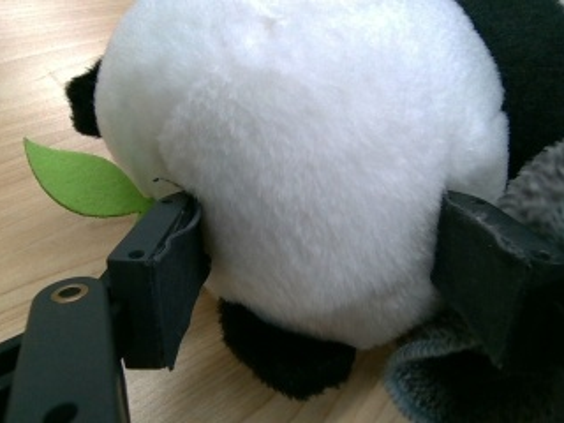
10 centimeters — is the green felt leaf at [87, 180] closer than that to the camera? no
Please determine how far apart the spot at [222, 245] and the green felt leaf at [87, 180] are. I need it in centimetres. 11.6 centimeters
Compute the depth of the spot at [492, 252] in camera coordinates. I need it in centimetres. 7.2 centimeters
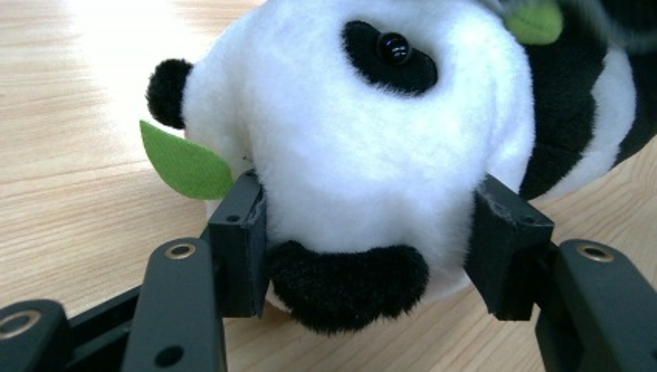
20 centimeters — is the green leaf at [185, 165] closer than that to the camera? yes
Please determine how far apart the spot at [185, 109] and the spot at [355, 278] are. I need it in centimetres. 6.9 centimeters
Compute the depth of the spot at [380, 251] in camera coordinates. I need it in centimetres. 8.0 centimeters
